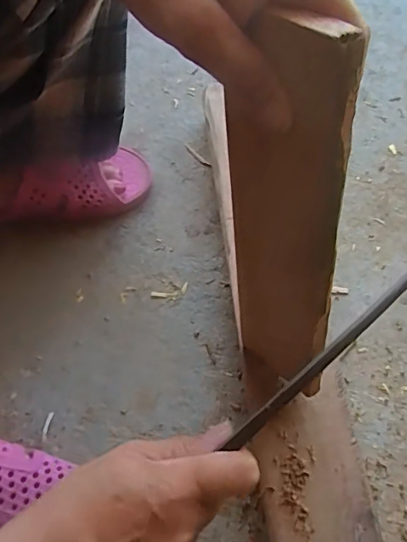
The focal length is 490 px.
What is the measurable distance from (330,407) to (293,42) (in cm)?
33.2

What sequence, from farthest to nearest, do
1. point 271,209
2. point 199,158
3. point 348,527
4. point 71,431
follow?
point 199,158 → point 71,431 → point 348,527 → point 271,209

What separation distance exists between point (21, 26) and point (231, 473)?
31.9 centimetres

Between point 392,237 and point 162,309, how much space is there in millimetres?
275

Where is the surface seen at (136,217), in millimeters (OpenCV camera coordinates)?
(-74, -67, 586)

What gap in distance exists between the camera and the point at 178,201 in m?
0.59

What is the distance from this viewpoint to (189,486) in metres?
0.27

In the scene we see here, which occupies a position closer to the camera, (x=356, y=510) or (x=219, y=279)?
(x=356, y=510)

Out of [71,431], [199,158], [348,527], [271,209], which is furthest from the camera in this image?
[199,158]

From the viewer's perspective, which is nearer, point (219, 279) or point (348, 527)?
point (348, 527)

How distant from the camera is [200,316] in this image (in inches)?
21.24

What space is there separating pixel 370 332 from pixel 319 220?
301 mm

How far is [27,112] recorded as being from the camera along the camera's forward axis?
442 millimetres

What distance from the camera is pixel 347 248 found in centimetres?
55.4

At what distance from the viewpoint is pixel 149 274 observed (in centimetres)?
56.1

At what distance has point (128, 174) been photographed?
592mm

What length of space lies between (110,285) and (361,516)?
33.0 cm

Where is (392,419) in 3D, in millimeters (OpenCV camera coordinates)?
(191, 145, 490)

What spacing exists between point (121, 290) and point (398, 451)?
327mm

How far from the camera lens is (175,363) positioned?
1.727ft

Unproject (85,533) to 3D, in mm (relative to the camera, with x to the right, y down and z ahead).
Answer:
(-57, 131, 273)

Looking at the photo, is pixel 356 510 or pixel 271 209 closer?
pixel 271 209

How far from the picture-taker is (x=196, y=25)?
18.4cm
